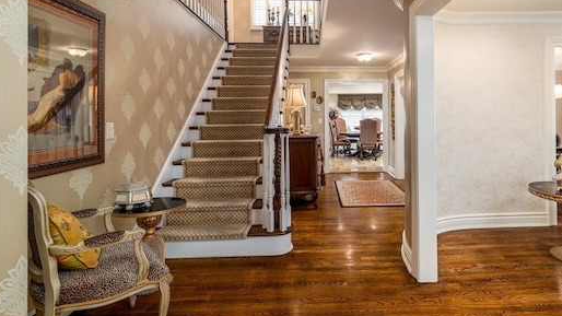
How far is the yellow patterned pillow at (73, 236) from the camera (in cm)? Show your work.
Edge pixels: (58, 205), (75, 270)
Actual size ≈ 32.7 cm
Apparent size = √((75 − 58)² + (270 − 205)²) = 67 px
Focal length ≈ 310 px
Depth = focal length × actual size / apparent size = 310 × 32.7 / 67 = 151.3 cm
